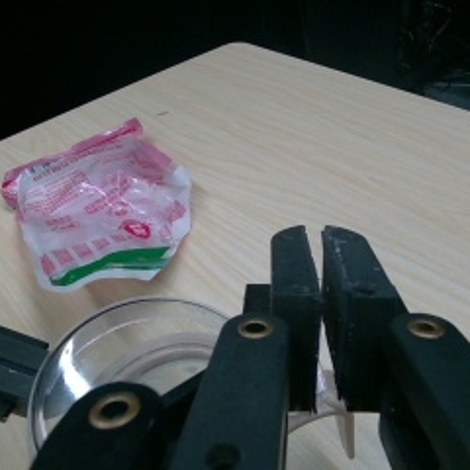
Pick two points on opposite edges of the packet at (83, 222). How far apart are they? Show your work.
True span: about 14.0 cm
Opposite edges: (27, 246), (188, 178)
Span in pixels = sqrt((188 - 27)^2 + (246 - 178)^2) = 175 px
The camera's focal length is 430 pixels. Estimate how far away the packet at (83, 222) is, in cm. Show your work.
Depth = focal length * true span / span in pixels = 430 * 14.0 / 175 = 34.4 cm
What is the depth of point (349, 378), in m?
0.079
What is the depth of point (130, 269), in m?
0.293
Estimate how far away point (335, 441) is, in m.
0.232
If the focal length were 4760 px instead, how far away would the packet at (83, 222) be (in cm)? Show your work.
Depth = focal length * true span / span in pixels = 4760 * 14.0 / 175 = 380.8 cm
